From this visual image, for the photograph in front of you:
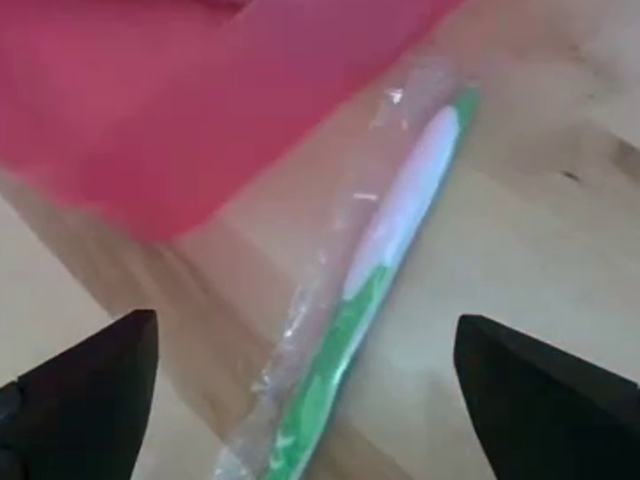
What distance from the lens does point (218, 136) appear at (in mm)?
143

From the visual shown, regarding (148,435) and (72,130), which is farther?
(72,130)

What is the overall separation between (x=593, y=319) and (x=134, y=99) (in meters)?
0.148

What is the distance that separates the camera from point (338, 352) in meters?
0.149

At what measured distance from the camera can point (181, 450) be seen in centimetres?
14.6

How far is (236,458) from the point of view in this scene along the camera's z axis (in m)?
0.144

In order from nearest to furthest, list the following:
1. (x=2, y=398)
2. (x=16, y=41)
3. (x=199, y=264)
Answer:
1. (x=2, y=398)
2. (x=199, y=264)
3. (x=16, y=41)

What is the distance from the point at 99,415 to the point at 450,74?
0.462 ft

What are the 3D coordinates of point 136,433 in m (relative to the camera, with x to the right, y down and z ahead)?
(-0.030, 0.032, 0.091)

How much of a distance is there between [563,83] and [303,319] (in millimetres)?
99

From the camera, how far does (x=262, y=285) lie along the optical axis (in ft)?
0.519

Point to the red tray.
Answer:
(185, 113)

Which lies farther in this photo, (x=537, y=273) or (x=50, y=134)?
(x=50, y=134)

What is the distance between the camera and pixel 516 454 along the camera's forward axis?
0.298 ft

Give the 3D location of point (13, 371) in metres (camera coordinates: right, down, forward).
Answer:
(-0.089, 0.038, 0.157)

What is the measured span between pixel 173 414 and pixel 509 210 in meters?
0.105

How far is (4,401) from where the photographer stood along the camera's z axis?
0.065 m

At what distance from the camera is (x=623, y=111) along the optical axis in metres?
0.165
